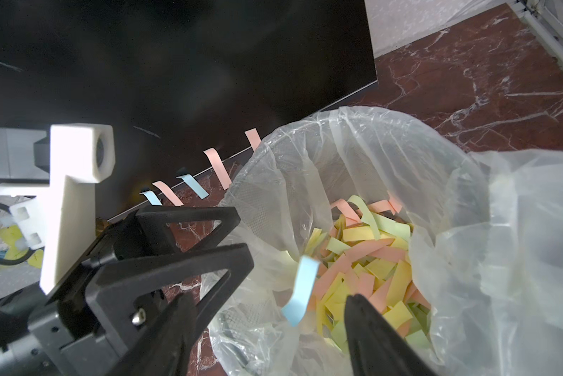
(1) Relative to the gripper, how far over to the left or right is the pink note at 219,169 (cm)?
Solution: 8.8 cm left
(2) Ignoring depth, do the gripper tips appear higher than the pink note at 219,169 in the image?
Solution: no
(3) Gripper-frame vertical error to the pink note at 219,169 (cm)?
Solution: 10.6 cm down
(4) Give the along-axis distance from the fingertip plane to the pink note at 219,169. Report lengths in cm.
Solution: 31.3 cm
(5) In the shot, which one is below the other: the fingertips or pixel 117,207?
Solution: the fingertips
